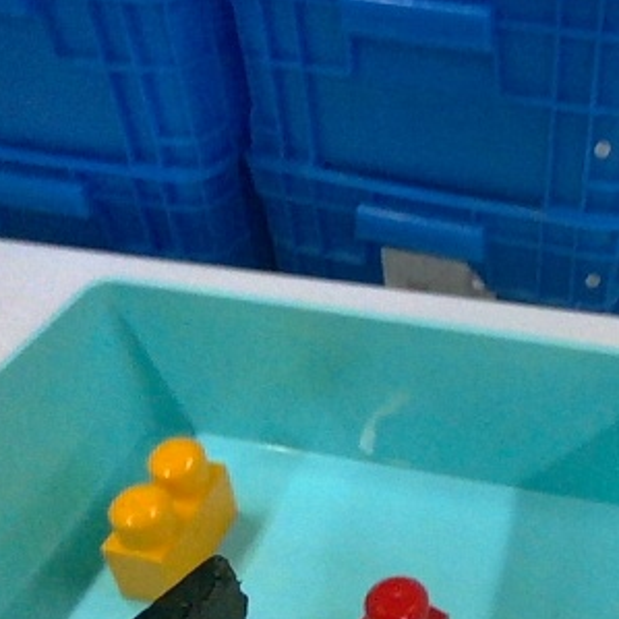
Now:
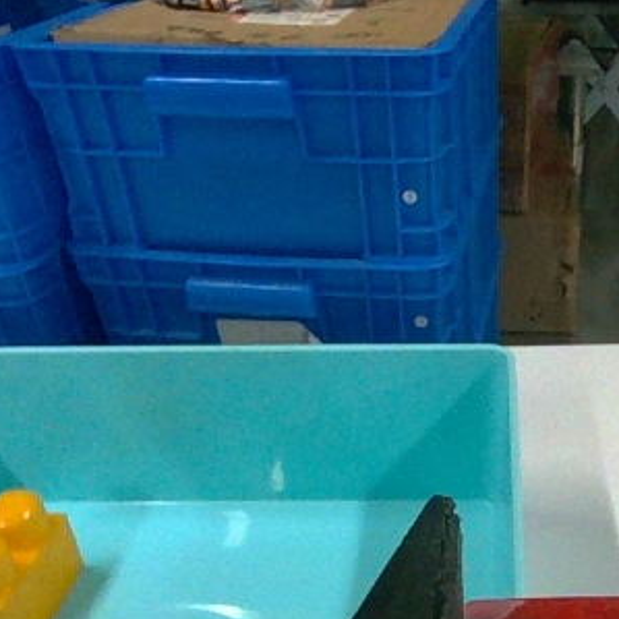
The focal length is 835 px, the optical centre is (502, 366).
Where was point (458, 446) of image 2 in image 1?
out of view
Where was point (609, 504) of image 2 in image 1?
out of view
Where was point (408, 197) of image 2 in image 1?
[601, 150]
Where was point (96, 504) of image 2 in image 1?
[253, 445]
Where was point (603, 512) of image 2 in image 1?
out of view
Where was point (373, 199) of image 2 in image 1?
[562, 146]
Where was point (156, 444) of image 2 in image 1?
[317, 399]
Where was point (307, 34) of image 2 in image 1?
out of view
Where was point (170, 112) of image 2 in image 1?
[363, 32]
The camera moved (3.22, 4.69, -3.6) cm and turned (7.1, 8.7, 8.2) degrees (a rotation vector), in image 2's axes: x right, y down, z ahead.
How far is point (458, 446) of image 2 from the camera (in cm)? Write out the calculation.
Match in image 1: out of view, so can't triangulate
Depth by eye ≈ 45.4 cm
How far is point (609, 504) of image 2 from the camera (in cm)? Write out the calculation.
Match in image 1: out of view, so can't triangulate
Depth by eye ≈ 47.9 cm
